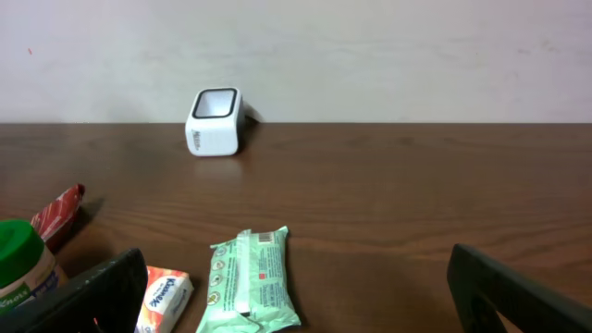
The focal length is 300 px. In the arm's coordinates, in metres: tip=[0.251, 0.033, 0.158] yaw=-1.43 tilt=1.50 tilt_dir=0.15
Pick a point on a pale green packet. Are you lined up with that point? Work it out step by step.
Pale green packet: at (250, 308)
Where the gripper would land if lowered straight down: below the image
Error right in the image ≈ -0.046 m
Error up in the image ≈ 0.085 m
Image right, in the arm's axes = (cos(yaw), sin(yaw)) = (cos(-1.43), sin(-1.43)) = (0.140, -0.990)
Image up, in the arm's axes = (-sin(yaw), cos(yaw)) = (0.990, 0.140)
Move = error right · image right + error up · image up = -0.046 · (0.140, -0.990) + 0.085 · (0.990, 0.140) = (0.078, 0.057) m
Target = tip + move = (0.251, 0.033) + (0.078, 0.057) = (0.329, 0.090) m
Length of the move = √(0.078² + 0.057²) = 0.097 m
Lined up (within 0.02 m)? 0.097 ≥ 0.02, so no
